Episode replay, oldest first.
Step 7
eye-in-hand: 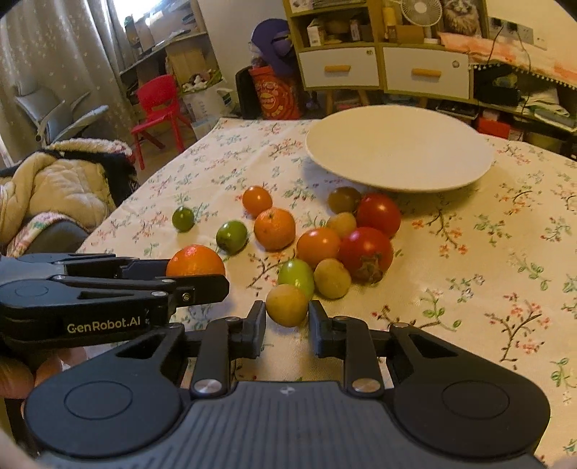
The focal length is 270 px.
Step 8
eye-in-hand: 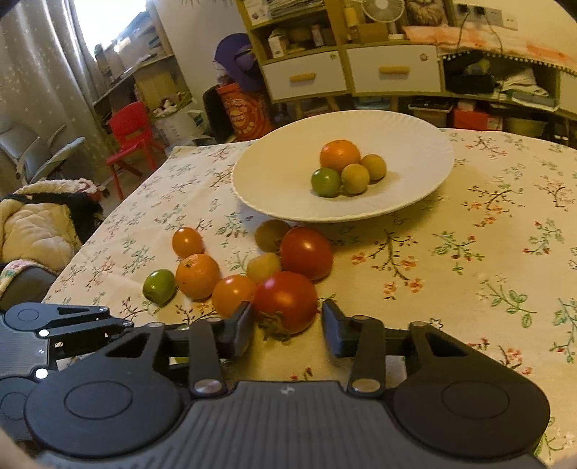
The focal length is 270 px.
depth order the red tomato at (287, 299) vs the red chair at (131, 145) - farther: the red chair
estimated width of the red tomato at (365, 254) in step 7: 3.6 cm
